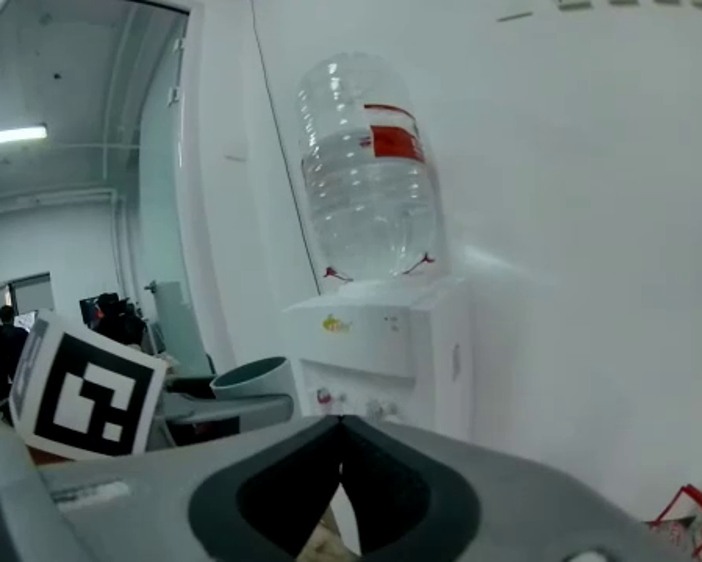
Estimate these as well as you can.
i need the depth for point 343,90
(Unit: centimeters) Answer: 37.0
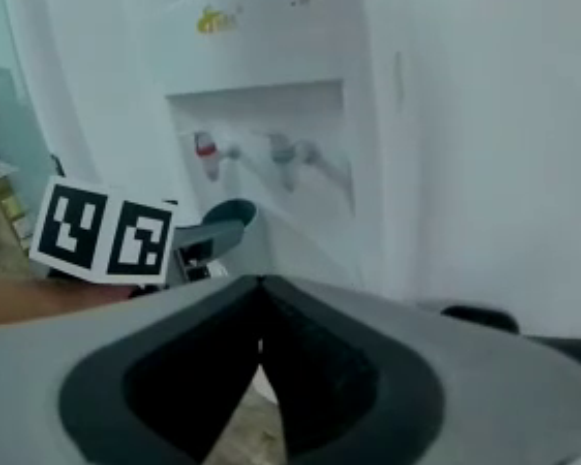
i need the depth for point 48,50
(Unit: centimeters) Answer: 54.3
